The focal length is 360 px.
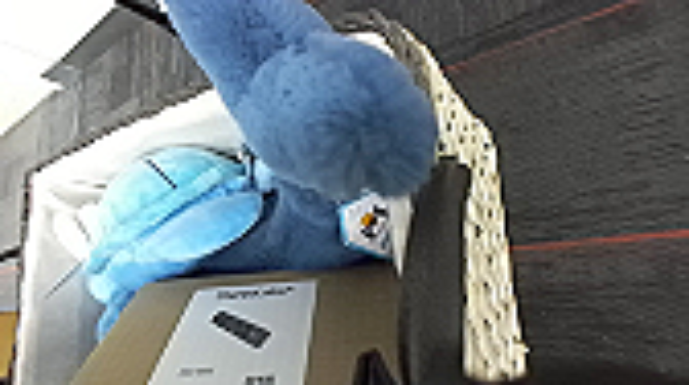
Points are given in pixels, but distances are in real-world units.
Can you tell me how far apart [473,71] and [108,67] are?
1494 mm

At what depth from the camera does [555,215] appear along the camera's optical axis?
0.52 m

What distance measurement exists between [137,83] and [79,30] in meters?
0.33

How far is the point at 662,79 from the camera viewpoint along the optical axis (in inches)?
18.39

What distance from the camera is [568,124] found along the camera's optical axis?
1.721 ft

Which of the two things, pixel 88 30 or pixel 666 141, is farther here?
pixel 88 30

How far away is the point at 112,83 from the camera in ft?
4.72

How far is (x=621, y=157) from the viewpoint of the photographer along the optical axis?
0.48 metres

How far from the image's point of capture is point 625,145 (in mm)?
483

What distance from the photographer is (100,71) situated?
1.53 m

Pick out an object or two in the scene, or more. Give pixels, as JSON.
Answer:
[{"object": "brown cardboard box", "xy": [235, 321]}]

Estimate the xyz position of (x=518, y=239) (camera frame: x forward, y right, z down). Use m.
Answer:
(0.544, 0.280, 0.067)

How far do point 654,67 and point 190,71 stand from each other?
110.5cm

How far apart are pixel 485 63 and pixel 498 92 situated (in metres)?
0.06

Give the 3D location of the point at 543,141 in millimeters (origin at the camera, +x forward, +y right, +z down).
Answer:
(541, 316, -82)

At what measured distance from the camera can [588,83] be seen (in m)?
0.51

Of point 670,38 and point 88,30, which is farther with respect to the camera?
point 88,30

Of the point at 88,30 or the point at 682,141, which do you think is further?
the point at 88,30
